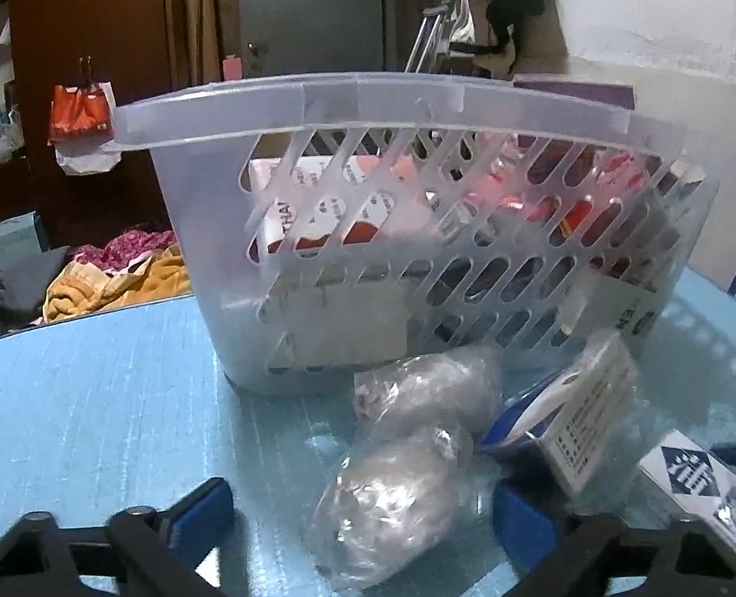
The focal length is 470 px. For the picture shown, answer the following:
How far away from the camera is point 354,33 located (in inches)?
90.82

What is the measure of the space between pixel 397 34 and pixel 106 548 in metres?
2.797

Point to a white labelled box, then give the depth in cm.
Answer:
(588,424), 14.0 cm

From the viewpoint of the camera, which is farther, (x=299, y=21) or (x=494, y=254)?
(x=299, y=21)

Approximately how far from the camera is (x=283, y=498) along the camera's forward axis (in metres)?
0.154

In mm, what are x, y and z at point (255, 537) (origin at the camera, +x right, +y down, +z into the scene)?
(-38, 79, 139)

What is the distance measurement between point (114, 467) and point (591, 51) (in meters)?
1.197

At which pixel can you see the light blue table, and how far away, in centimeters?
(79, 405), 19.4 centimeters

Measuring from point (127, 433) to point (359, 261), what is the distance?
123 mm

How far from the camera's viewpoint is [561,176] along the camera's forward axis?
0.156 meters

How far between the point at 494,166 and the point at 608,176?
0.053m

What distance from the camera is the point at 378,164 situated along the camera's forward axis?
0.142m

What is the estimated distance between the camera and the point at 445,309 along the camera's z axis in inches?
7.52

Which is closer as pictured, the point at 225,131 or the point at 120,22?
the point at 225,131

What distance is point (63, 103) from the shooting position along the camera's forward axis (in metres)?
1.698

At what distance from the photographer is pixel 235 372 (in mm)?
196

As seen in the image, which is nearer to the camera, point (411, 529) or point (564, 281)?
point (411, 529)

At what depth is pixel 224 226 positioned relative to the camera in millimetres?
158

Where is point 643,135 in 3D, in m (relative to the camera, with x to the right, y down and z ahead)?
(0.102, -0.065, 0.147)

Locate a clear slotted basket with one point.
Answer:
(362,103)
